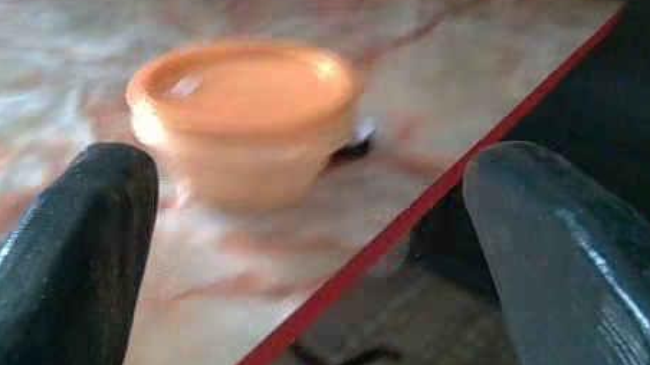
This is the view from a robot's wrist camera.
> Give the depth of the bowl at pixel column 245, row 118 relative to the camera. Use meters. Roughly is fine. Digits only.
0.28
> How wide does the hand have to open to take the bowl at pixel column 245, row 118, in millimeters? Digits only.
119
